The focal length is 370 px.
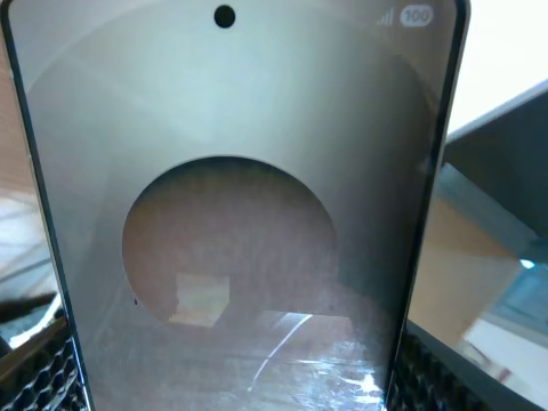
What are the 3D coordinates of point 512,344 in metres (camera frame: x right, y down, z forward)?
(0.865, 0.506, 1.411)

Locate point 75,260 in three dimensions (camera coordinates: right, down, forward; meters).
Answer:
(-0.045, 0.013, 0.080)

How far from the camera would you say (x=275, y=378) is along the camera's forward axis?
93mm

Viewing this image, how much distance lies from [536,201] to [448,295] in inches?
12.22

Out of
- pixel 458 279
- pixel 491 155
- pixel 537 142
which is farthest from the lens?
pixel 458 279

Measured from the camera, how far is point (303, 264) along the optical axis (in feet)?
0.27

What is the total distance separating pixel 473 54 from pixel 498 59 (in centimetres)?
3.5

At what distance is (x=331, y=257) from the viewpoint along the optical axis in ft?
0.27

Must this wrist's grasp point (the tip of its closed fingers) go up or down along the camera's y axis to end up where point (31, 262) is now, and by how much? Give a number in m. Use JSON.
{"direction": "down", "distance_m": 0.048}

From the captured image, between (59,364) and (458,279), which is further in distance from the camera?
(458,279)

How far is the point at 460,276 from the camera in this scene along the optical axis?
1.01 m

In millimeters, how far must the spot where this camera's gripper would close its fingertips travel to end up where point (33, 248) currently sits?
508

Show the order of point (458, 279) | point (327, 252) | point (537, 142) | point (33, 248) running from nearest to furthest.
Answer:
point (327, 252), point (33, 248), point (537, 142), point (458, 279)

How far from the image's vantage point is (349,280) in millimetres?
84

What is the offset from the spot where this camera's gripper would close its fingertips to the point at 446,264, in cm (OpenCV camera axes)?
(46.3, 12.1, 91.8)

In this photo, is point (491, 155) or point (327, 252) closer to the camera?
point (327, 252)

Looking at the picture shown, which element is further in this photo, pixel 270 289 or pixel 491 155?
pixel 491 155

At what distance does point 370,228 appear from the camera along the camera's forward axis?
8.0 centimetres

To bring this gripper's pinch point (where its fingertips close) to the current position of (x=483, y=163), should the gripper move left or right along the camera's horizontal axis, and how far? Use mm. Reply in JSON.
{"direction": "right", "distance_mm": 491}

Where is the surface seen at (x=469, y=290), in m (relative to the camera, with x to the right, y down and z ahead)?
(0.514, 0.224, 1.015)

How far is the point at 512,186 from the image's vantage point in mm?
937

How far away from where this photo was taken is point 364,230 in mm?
80

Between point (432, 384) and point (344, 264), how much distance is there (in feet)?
0.10

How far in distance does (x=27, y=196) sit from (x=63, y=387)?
0.39m

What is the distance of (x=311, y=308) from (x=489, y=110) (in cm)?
65.4

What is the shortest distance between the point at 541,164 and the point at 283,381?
2.907 ft

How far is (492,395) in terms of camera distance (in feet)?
0.21
